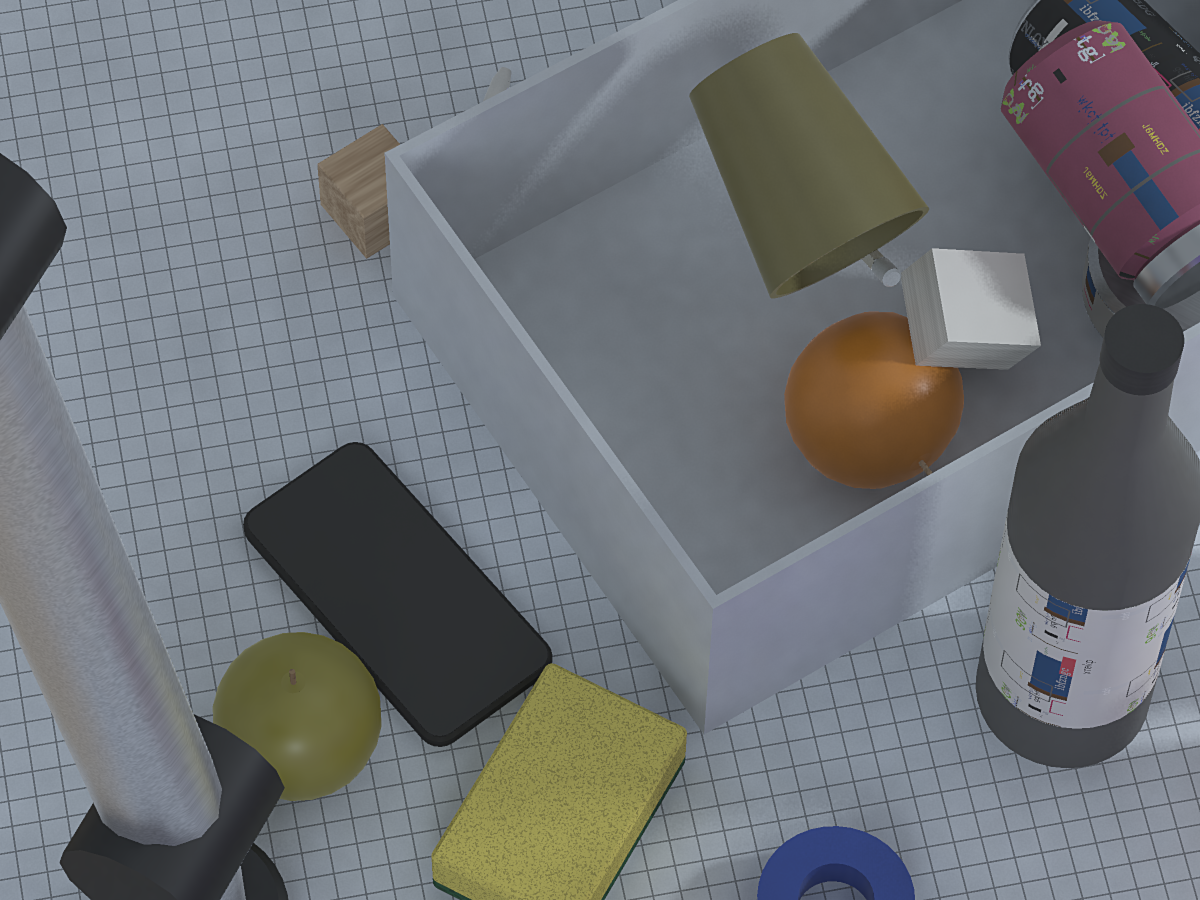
Operator: Say the depth of the sponge @ x=560, y=796. Use meters. Number only.
Robot: 1.87
Operator: Before I do anything, I need to know how wide the cup @ x=800, y=165 is. Use meters. Number only.
Robot: 0.07
Operator: In the real world, how wide is the phone @ x=398, y=593? Use meters. Number only.
Robot: 0.07
